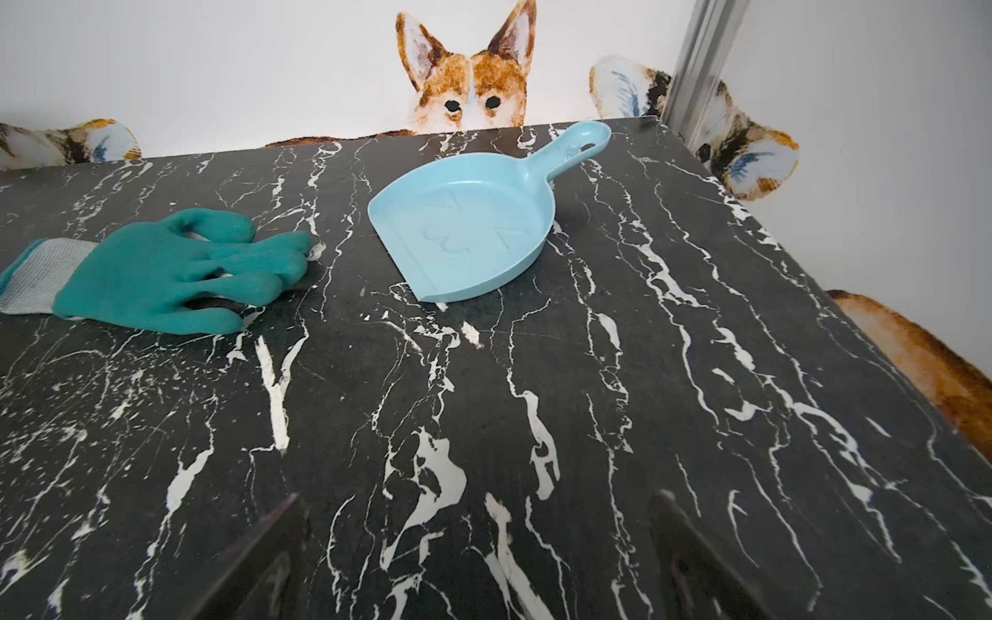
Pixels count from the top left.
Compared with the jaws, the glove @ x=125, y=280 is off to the left.
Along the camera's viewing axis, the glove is 233 millimeters out.
